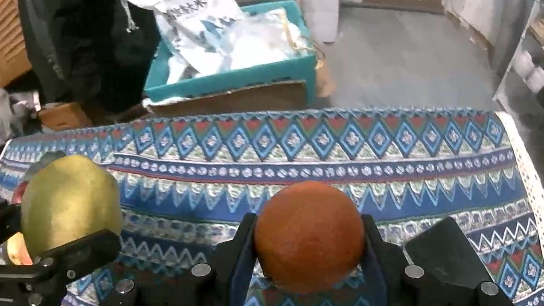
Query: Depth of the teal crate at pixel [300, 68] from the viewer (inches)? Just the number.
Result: 19.3
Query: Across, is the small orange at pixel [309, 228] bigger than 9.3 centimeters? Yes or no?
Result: no
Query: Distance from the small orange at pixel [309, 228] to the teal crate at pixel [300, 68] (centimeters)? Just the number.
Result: 44.3
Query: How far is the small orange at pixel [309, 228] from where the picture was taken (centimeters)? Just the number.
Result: 9.0
